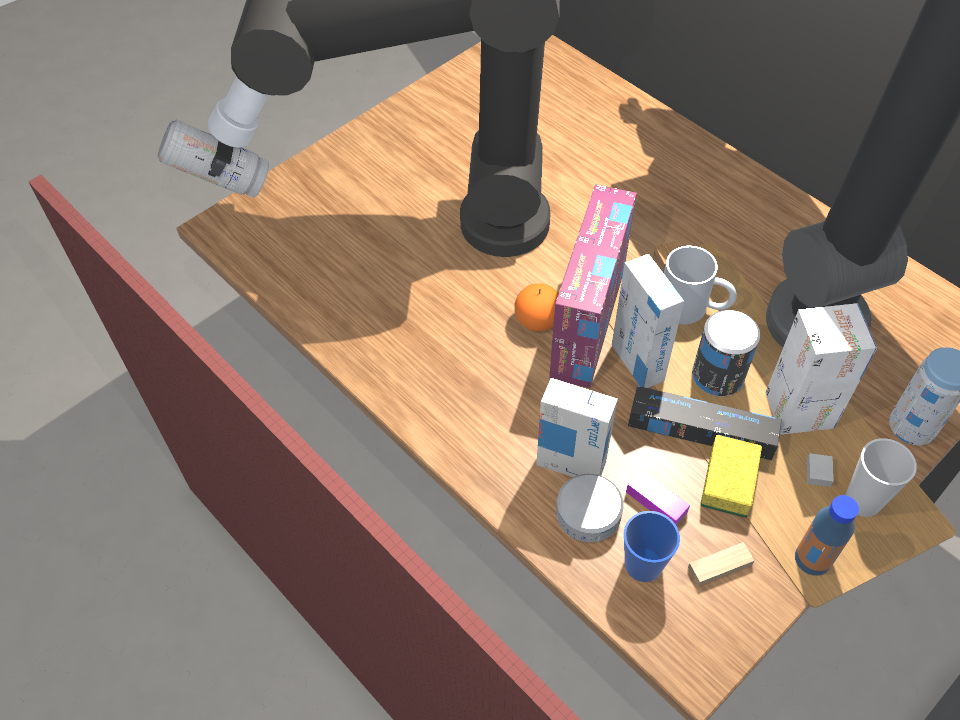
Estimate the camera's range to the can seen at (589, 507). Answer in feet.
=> 4.2 feet
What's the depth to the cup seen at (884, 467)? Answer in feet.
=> 4.2 feet
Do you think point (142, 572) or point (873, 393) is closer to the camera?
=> Point (873, 393)
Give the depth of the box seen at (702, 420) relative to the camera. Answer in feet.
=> 4.4 feet
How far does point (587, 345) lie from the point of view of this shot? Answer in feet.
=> 4.4 feet
